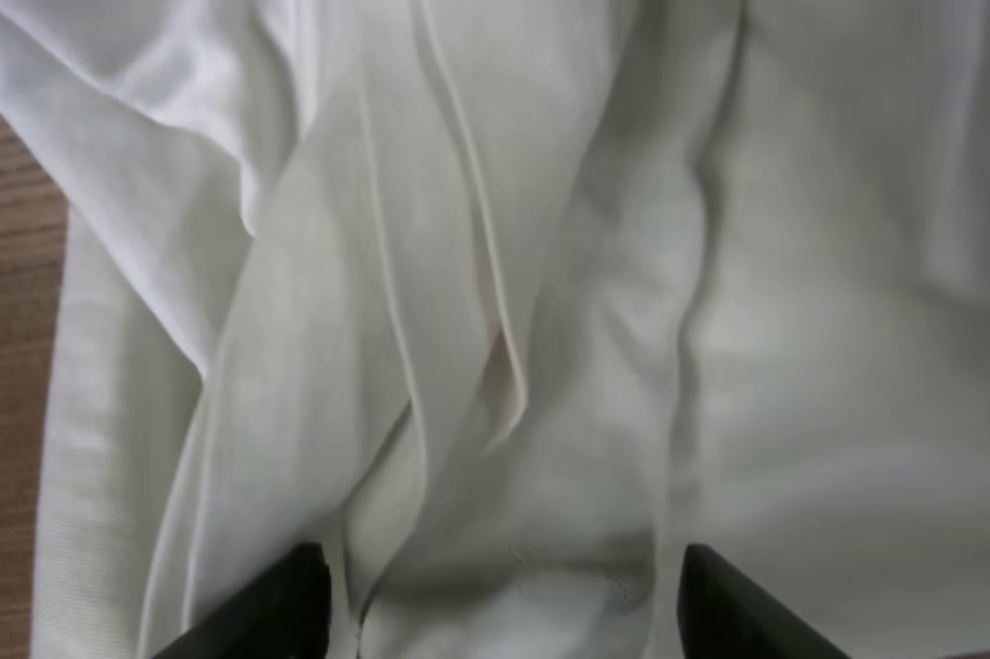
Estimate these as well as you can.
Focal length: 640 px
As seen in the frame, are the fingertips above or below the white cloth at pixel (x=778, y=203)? The fingertips appear below the white cloth at pixel (x=778, y=203) in the frame.
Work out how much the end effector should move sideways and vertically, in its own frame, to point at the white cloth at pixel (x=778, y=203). To line the gripper up with the white cloth at pixel (x=778, y=203) in its own frame, it should move 5.1 cm to the right and 4.6 cm up.
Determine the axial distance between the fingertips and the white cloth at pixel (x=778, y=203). The white cloth at pixel (x=778, y=203) is 4.7 cm ahead.
